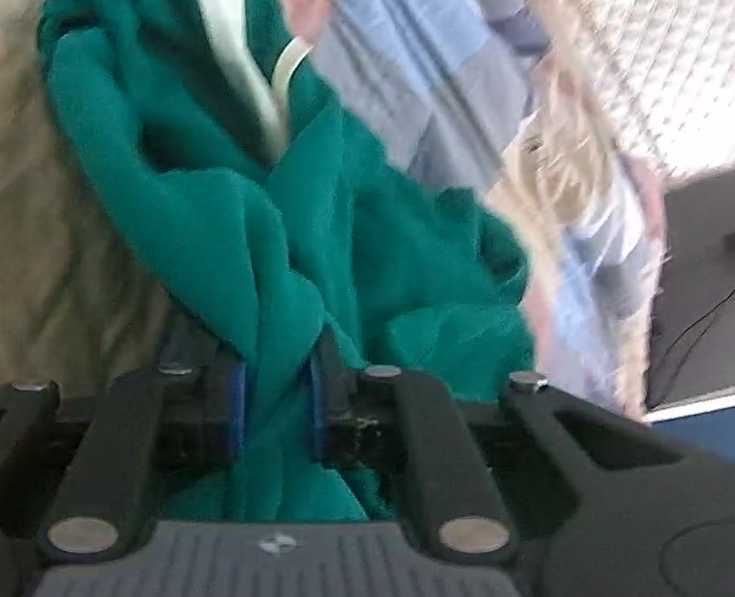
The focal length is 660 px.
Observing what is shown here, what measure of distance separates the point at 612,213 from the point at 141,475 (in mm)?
1144

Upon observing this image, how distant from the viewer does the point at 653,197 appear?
1.359m

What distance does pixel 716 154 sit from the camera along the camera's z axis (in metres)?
1.550

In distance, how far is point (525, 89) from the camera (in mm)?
954

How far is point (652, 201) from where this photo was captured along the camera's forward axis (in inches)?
52.82

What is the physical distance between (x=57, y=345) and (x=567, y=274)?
3.079 feet

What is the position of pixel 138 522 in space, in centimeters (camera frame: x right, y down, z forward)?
(-2.4, 2.5, 6.7)

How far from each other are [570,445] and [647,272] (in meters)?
1.367

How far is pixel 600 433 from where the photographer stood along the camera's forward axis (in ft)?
0.301

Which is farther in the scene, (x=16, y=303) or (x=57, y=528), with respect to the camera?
(x=16, y=303)

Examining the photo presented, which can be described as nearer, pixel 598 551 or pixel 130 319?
pixel 598 551

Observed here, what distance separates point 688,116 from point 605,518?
1654 mm

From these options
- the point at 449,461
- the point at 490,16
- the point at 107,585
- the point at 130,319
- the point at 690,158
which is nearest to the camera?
the point at 107,585

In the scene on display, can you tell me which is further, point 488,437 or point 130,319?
point 130,319

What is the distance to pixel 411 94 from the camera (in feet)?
2.392

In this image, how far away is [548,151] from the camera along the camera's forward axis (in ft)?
3.337

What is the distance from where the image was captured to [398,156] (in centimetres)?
69.1

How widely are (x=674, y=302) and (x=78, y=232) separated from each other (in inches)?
77.44

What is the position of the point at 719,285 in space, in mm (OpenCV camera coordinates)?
(1107, -1, 1875)

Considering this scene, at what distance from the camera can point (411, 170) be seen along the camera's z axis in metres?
0.706

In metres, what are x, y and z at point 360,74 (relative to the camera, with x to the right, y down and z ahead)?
(-0.004, -0.233, 0.669)

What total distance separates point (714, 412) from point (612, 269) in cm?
85.6

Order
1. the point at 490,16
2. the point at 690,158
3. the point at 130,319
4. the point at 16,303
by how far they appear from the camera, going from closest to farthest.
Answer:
1. the point at 16,303
2. the point at 130,319
3. the point at 490,16
4. the point at 690,158
